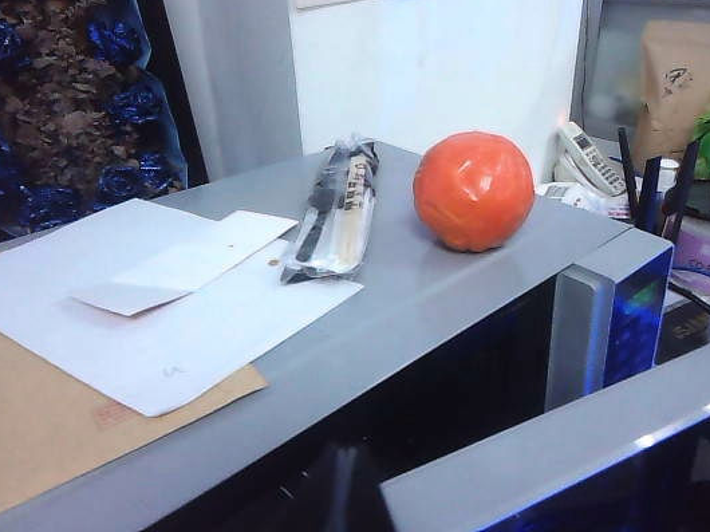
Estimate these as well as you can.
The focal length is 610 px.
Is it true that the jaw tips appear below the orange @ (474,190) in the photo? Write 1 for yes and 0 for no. 1.
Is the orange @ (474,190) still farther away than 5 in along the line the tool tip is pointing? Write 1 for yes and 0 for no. 1
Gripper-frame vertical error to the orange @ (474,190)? Move 3.2 in down.
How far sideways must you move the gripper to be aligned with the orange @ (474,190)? From here, 1.9 in to the right.
